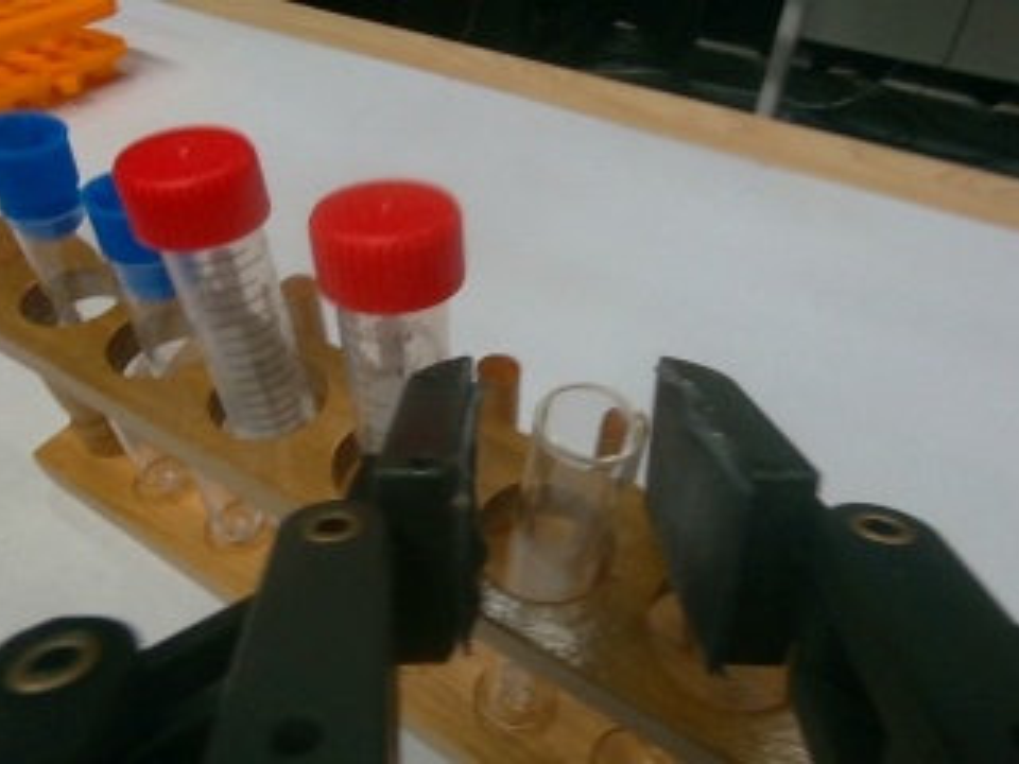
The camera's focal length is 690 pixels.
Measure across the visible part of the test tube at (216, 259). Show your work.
True size ~ 5.2 cm
Opposite edges: (174, 132), (274, 434)
Size in the image = sqrt((274 - 174)**2 + (434 - 132)**2) = 318 px
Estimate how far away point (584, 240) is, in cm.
31.4
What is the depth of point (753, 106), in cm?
178.0
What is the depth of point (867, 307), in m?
0.281
